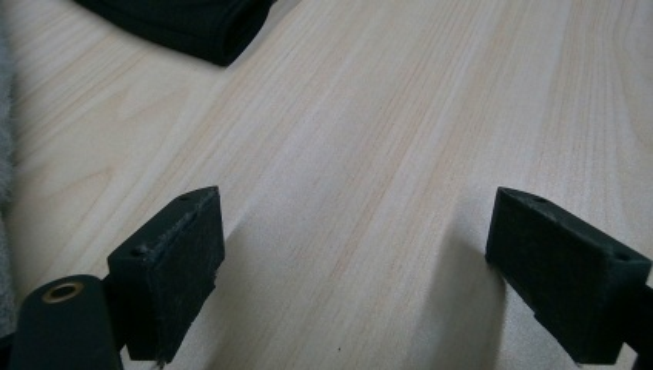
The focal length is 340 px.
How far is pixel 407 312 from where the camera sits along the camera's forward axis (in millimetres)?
97

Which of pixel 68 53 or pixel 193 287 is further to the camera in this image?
pixel 68 53

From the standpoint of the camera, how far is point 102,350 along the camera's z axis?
0.152ft

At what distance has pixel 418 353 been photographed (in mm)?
92

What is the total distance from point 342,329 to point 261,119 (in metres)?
0.080

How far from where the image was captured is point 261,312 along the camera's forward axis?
3.80 inches

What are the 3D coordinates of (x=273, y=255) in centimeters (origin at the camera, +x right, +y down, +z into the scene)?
(-1.7, 2.2, 10.4)

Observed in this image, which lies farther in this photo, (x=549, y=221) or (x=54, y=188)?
(x=54, y=188)

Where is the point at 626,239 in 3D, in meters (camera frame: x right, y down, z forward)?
(0.096, 0.017, 0.107)

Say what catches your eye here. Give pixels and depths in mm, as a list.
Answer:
- black glove (191, 26): 135 mm

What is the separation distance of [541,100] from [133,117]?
0.161 meters

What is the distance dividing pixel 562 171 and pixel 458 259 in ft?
0.175

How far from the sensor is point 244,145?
0.402ft

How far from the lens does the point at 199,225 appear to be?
0.076 m

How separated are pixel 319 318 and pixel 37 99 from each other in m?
0.139

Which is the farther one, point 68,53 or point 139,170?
point 68,53

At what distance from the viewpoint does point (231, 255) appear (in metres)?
0.104

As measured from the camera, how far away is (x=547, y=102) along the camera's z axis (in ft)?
0.436
